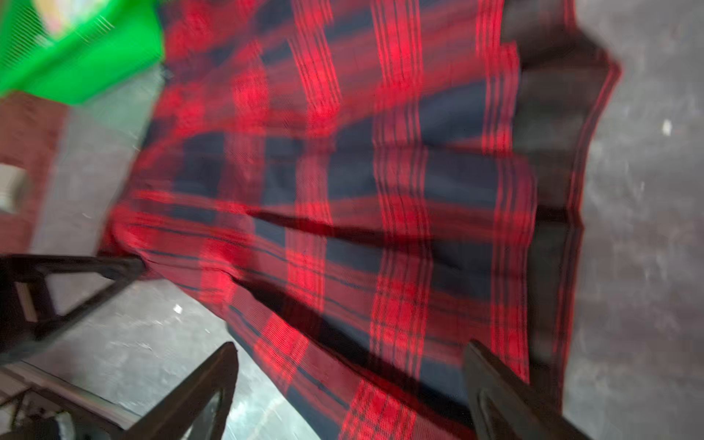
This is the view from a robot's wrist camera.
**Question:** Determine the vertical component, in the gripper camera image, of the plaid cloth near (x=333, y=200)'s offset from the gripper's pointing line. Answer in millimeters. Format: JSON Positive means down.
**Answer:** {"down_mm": -5}

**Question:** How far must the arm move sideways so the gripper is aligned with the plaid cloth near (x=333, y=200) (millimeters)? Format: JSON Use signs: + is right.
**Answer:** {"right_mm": -9}

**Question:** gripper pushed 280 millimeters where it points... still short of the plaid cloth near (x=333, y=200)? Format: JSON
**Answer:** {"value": false}

